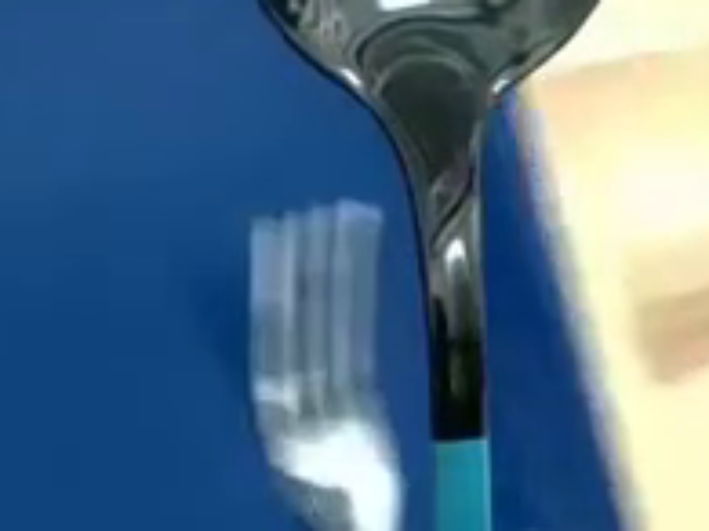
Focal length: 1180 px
Prompt: From where the camera stands, is the surface at [492, 216] or the surface at [198, 441] closer?
Response: The surface at [198, 441].

Prompt: Is the gap between the camera and the surface at [63, 183] smaller than 10 cm? Answer yes or no.
Response: No.

Prompt: In this picture, how far from the camera is the surface at [9, 358]? I need it in cm. Roughly is fine.
Response: 20 cm.

Prompt: how far is the surface at [9, 358] from the surface at [492, 216] in real life
I need it in cm. Roughly is fine.
Response: 11 cm.

Prompt: Give me the range from the camera to the surface at [630, 107]. I need it in cm. Roughly is fine.
Response: 32 cm.

